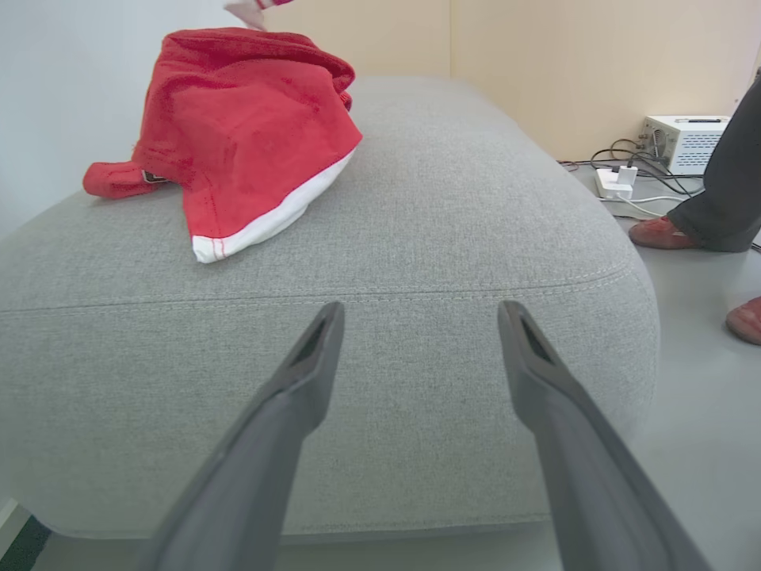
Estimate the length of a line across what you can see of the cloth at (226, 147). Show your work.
True size ≈ 15.4 cm
Edge pixels: (185, 215), (296, 35)
Size in the image = √((296 − 185)² + (215 − 35)²) = 211 px
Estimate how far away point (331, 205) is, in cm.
27.4
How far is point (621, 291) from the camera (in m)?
0.230
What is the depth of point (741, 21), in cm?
108.3
